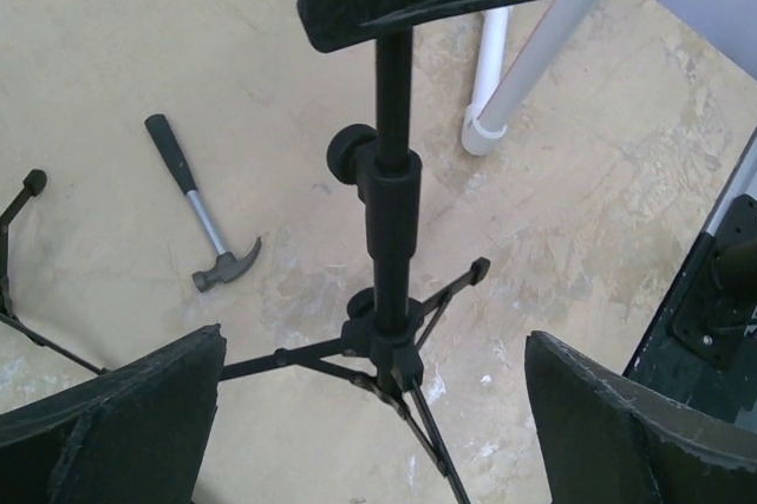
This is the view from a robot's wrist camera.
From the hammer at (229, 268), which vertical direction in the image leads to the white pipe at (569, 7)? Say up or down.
Up
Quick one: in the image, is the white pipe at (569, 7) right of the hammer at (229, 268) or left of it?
Right
